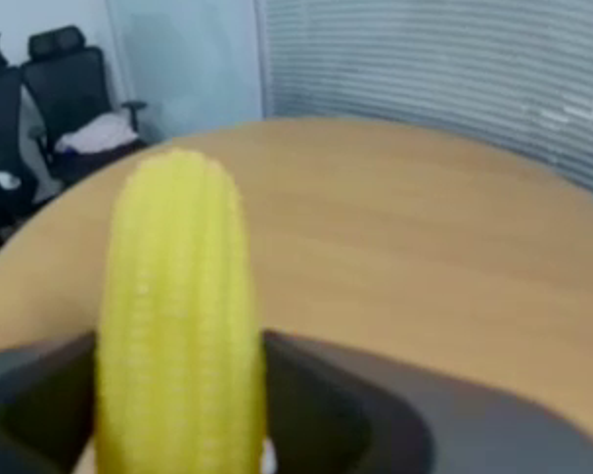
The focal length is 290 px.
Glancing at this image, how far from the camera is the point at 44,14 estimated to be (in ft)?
3.151

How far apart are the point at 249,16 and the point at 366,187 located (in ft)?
2.405

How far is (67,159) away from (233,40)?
109.3 centimetres

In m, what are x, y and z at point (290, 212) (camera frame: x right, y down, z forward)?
(-0.007, -0.033, 0.409)

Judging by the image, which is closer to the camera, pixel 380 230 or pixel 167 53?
pixel 380 230

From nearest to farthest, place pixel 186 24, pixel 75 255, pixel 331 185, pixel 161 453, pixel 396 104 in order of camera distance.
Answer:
pixel 161 453
pixel 75 255
pixel 331 185
pixel 396 104
pixel 186 24

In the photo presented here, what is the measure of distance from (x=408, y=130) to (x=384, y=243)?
45.7 cm

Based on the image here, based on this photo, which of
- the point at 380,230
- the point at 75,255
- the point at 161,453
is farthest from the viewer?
the point at 380,230

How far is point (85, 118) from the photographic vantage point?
132.6 cm

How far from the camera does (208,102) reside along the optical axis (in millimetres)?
1147

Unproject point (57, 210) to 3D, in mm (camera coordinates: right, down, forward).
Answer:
(-372, -33, 361)

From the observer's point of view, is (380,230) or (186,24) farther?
(186,24)

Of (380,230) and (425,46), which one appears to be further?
(425,46)

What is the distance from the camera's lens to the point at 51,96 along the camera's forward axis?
3.679ft

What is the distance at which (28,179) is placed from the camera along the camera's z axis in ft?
3.160

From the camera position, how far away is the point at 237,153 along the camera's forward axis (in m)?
0.565

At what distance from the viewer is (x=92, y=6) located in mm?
1168

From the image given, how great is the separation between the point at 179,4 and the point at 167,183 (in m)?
1.303

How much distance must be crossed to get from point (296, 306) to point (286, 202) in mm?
181

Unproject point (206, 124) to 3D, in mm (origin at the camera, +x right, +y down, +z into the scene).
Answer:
(-383, -509, 1225)

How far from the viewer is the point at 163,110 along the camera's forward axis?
1.375 m

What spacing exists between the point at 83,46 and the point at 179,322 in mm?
1939

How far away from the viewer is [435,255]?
360mm
